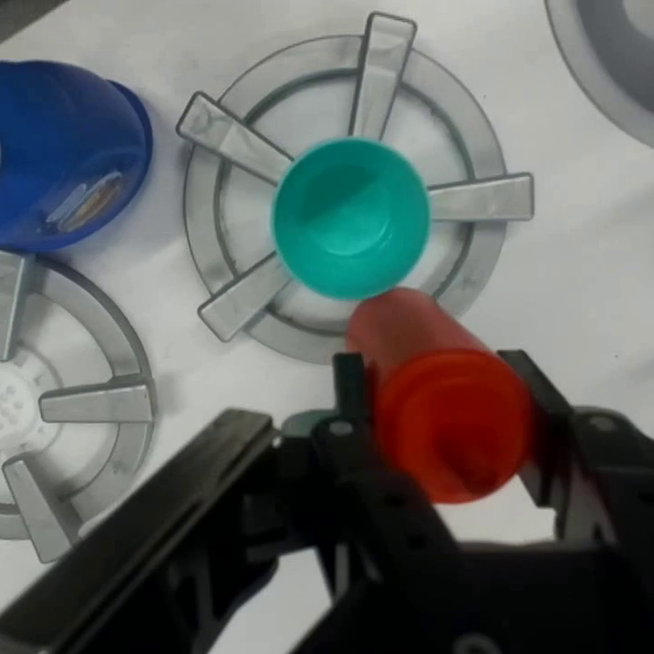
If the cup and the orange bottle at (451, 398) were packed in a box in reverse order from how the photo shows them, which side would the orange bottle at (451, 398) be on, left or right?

left

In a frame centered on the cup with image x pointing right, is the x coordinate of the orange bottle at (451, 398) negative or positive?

positive

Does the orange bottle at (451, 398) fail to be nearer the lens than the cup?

no

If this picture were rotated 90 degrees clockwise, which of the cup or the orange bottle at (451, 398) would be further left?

the orange bottle

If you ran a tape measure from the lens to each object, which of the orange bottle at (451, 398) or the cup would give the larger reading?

the cup

